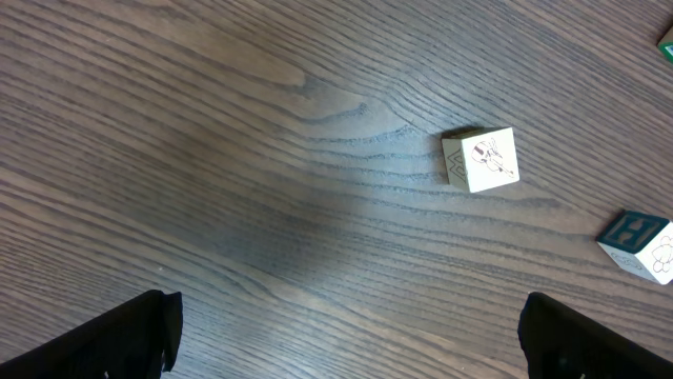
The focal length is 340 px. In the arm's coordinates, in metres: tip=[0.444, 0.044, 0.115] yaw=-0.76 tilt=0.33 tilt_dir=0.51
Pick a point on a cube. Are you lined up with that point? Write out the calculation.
Cube: pixel (636, 238)
Where the gripper would land: (316, 217)
Error right in the image: about 0.205 m
Error up in the image: about -0.012 m
Image right, in the arm's axes = (cos(yaw), sin(yaw)) = (cos(-0.76), sin(-0.76)) = (0.725, -0.689)
Image up, in the arm's axes = (-sin(yaw), cos(yaw)) = (0.689, 0.725)
Move = error right * image right + error up * image up = 0.205 * (0.725, -0.689) + (-0.012) * (0.689, 0.725) = (0.140, -0.150) m
New position = tip + move = (0.444, 0.044) + (0.140, -0.150) = (0.584, -0.106) m
Length of the move = sqrt(0.140^2 + (-0.150)^2) = 0.205 m
Lined up (within 0.02 m)? 0.205 >= 0.02, so no
